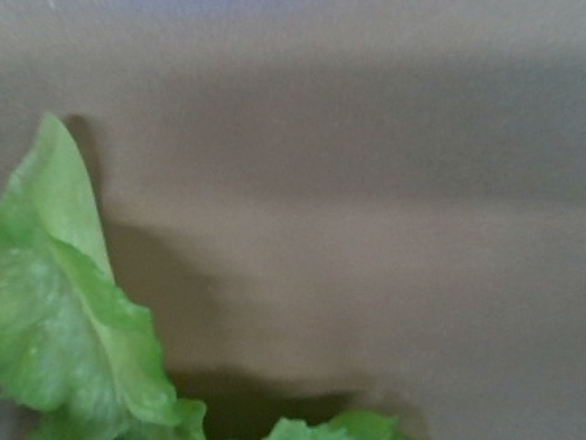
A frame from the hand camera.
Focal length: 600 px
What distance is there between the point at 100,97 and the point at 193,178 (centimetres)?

2.7 cm.

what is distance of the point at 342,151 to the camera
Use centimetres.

13.7 cm.

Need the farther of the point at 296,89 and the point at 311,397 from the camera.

The point at 311,397.

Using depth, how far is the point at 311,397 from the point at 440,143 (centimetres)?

7.3 cm.

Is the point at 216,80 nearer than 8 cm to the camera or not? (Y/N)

N.

